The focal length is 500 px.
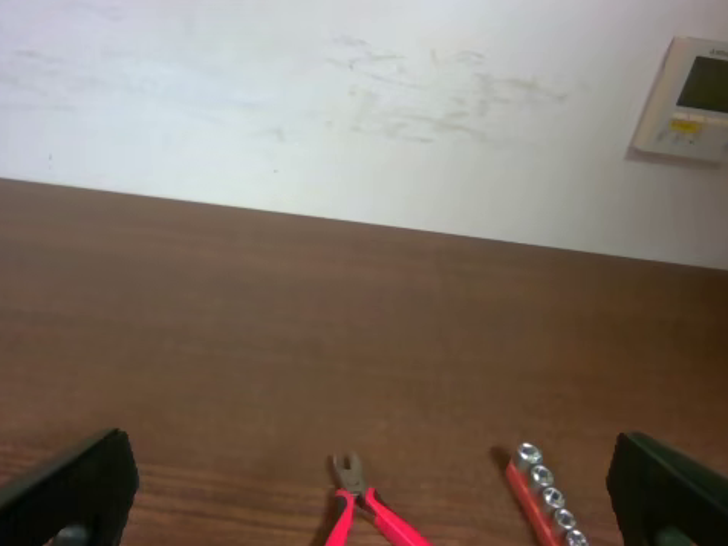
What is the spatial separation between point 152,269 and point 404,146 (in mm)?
315

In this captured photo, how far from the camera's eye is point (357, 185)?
0.615 m

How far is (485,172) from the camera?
0.609 metres

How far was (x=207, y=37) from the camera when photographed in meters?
0.534

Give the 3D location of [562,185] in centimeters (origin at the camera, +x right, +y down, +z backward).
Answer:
(24.9, -10.9, -61.9)

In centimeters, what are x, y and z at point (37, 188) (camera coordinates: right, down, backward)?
(-38.8, -10.0, -58.7)

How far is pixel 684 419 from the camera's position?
1.266ft

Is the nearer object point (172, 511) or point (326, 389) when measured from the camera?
point (172, 511)

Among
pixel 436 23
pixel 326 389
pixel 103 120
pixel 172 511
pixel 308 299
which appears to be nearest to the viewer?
pixel 172 511

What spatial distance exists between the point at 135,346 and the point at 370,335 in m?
0.185

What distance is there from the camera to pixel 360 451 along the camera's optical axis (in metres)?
0.314

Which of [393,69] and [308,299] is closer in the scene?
[308,299]

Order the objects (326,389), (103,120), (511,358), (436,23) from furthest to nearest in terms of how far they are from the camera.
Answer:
(103,120)
(436,23)
(511,358)
(326,389)

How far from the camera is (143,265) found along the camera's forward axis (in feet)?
1.553

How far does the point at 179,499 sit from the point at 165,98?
0.453m

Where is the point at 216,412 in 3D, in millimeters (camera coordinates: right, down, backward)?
(-97, 92, -327)

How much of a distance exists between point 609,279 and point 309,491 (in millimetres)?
466

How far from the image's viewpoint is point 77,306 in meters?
0.403

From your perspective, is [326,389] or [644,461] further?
[326,389]

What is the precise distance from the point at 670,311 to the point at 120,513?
0.596 metres

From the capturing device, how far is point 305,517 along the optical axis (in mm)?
270

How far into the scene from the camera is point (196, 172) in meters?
0.603

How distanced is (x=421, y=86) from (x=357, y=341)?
1.030 feet
